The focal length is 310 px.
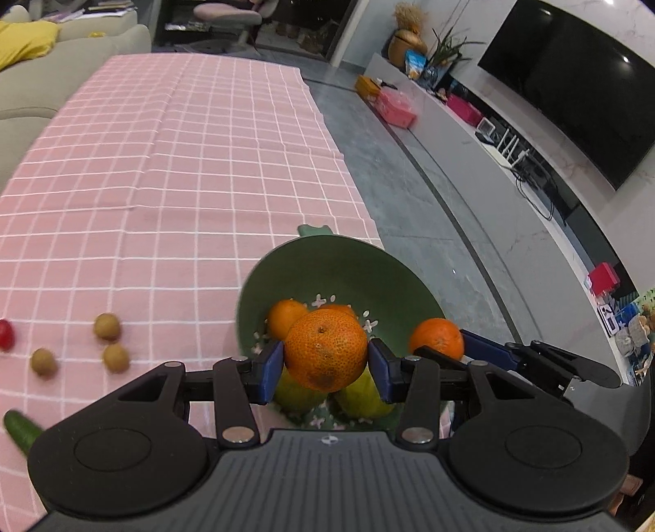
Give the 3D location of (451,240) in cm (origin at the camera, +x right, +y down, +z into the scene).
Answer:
(52.9, -15.3, 124.5)

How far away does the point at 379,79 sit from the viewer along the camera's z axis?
2017 mm

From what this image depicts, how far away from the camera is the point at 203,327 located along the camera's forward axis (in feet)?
0.874

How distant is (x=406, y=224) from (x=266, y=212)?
0.907 metres

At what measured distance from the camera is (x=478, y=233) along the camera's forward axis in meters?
1.392

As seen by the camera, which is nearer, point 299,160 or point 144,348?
point 144,348

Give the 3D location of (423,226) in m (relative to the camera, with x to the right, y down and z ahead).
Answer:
(0.395, -0.208, 1.227)

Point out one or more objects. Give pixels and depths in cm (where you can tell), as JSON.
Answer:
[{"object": "small red cherry tomato", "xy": [5, 336]}, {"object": "pink checked tablecloth", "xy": [172, 164], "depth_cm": 37.3}]

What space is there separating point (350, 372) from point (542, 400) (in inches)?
3.43

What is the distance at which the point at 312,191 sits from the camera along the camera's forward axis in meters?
0.441

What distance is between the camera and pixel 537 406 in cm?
6.1

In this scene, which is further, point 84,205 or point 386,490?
point 84,205

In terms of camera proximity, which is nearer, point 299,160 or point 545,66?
point 299,160

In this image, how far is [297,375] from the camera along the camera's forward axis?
0.137 metres

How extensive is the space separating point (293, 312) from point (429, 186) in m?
1.420

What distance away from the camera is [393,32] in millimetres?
2138

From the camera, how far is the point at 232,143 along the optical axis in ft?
1.464

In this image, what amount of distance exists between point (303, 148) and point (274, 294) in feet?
1.089
